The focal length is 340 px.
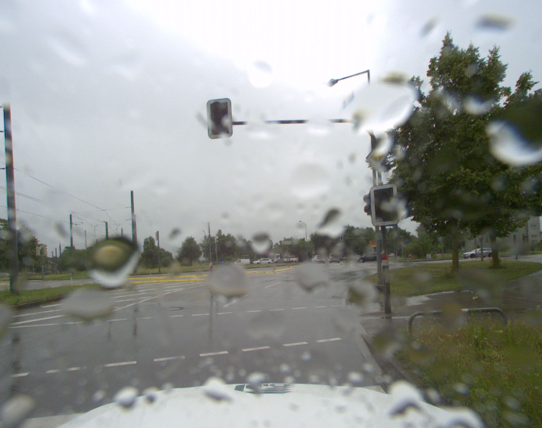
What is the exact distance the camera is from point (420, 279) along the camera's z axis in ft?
55.9

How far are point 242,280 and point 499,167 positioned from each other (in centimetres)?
1422

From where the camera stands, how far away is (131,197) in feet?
115

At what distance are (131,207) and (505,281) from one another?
3197 centimetres

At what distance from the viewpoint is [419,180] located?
17.7 metres

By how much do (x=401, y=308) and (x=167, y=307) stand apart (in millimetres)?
6623

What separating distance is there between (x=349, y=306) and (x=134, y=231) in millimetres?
29866

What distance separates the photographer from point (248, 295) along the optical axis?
41.3ft

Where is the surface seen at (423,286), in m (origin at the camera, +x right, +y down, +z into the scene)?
(6.34, 3.05, 14.01)

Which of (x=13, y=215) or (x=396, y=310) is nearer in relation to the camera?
(x=396, y=310)

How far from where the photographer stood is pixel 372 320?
754 cm

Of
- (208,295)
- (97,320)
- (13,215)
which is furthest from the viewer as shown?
(208,295)

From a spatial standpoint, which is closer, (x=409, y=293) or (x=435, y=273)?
(x=409, y=293)

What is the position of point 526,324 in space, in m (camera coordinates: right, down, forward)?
(3.86, 1.67, 5.08)

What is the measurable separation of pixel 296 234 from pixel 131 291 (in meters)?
32.2

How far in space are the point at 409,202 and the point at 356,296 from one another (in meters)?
6.50

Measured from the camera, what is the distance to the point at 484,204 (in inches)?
615

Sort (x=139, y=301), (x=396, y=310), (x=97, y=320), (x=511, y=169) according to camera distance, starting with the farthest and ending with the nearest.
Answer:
1. (x=511, y=169)
2. (x=139, y=301)
3. (x=396, y=310)
4. (x=97, y=320)

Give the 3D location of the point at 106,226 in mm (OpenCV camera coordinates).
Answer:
(-9332, 768, 18674)

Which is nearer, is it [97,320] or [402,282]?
[97,320]

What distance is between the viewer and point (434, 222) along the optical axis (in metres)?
25.5

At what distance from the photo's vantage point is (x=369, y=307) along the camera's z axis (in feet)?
30.5

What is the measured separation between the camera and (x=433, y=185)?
15.5 meters
